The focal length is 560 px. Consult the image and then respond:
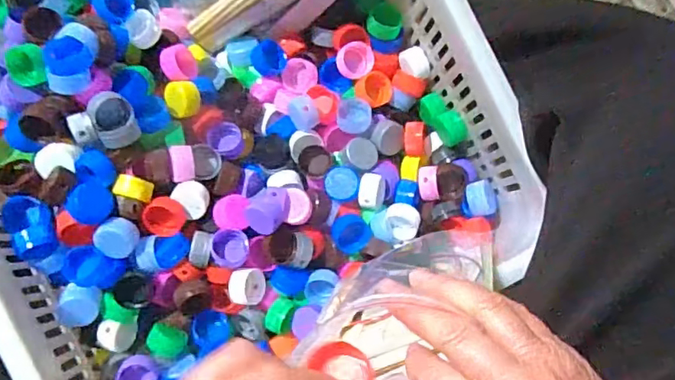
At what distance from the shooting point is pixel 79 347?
0.471 m

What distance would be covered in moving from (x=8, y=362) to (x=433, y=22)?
41.8 cm

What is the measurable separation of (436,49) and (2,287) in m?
0.395

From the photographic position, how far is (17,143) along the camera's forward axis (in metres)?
0.475

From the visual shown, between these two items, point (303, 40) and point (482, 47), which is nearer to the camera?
point (482, 47)

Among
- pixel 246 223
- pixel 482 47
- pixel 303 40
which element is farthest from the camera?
pixel 303 40

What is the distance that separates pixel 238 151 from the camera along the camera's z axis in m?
0.526

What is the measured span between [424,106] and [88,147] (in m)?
0.301

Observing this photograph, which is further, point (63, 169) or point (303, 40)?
point (303, 40)

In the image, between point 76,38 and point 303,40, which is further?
point 303,40

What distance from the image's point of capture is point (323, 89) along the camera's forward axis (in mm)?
518

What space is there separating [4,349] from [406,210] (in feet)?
1.080

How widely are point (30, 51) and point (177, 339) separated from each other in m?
0.268

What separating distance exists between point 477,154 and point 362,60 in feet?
0.455

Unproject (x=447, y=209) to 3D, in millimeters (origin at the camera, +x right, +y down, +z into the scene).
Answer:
(104, 18, 520)

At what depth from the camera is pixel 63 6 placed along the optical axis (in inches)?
19.33

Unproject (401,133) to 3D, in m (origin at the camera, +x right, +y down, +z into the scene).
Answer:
(0.061, -0.054, 0.527)

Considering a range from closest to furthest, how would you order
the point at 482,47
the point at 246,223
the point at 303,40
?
the point at 482,47 < the point at 246,223 < the point at 303,40

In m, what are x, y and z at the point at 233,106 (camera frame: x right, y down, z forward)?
(-0.100, -0.080, 0.543)

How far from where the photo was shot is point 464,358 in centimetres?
24.9

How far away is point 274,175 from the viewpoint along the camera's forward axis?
20.55 inches

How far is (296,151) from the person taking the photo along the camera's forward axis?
0.518 metres

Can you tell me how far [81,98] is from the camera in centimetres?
47.4
